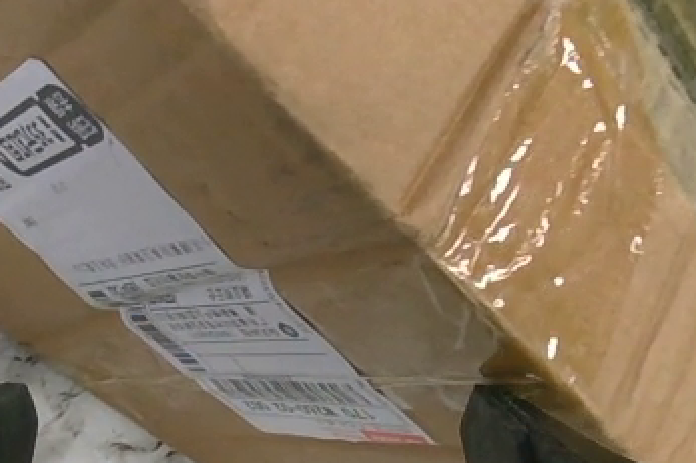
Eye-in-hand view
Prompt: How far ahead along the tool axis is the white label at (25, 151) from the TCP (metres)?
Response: 0.038

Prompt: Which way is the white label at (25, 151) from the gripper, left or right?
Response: left

